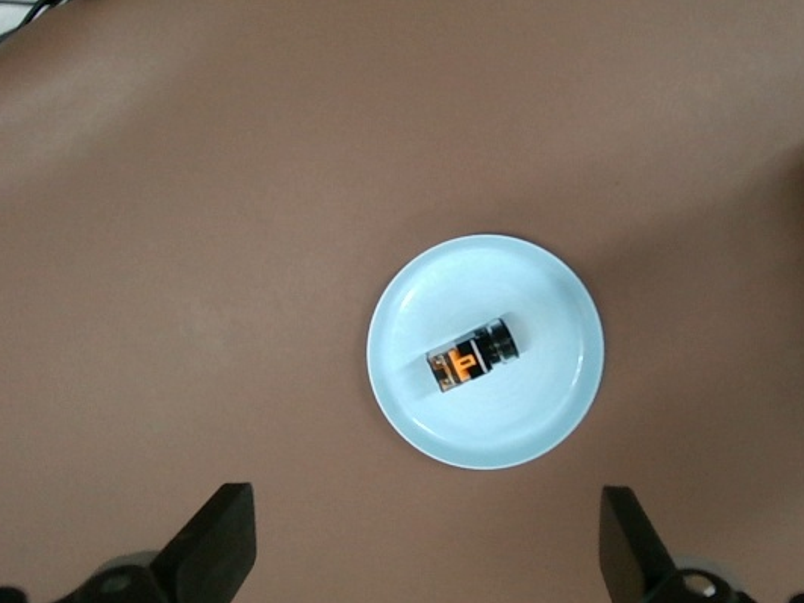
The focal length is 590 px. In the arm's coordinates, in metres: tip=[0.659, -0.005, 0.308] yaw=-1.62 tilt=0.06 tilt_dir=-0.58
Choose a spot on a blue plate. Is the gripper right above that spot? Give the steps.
Blue plate: pixel (512, 414)
Where the gripper would land: (440, 366)
Gap right in the picture ≈ 0.056 m
Gap up in the picture ≈ -0.045 m
Picture right, in the arm's axes = (cos(yaw), sin(yaw)) = (cos(-1.62), sin(-1.62)) = (-0.049, -0.999)
Picture up, in the arm's axes = (-sin(yaw), cos(yaw)) = (0.999, -0.049)
Move = gap right · picture right + gap up · picture up = 0.056 · (-0.049, -0.999) + (-0.045) · (0.999, -0.049) = (-0.048, -0.054) m
Goal = tip + move = (0.659, -0.005) + (-0.048, -0.054) = (0.611, -0.059) m
Distance to move = √((-0.048)² + (-0.054)²) = 0.072 m
Lined up (within 0.02 m)? 0.072 ≥ 0.02, so no
